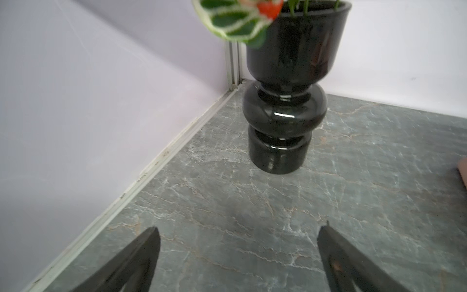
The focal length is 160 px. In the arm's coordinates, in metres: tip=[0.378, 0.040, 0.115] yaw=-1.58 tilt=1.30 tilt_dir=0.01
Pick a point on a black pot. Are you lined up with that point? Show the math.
Black pot: pixel (284, 100)
Spot straight below the gripper: (240, 277)
Error right in the picture ≈ 0.057 m
Error up in the picture ≈ 0.132 m
Picture right, in the arm's axes = (cos(yaw), sin(yaw)) = (cos(-1.58), sin(-1.58)) = (-0.009, -1.000)
Picture up, in the arm's axes = (-sin(yaw), cos(yaw)) = (1.000, -0.009)
Move = error right · picture right + error up · picture up = 0.057 · (-0.009, -1.000) + 0.132 · (1.000, -0.009) = (0.131, -0.058) m
Target = tip + move = (0.378, 0.040) + (0.131, -0.058) = (0.509, -0.018) m
Distance to move = √(0.131² + (-0.058)²) = 0.143 m
Lined up (within 0.02 m)? 0.143 ≥ 0.02, so no
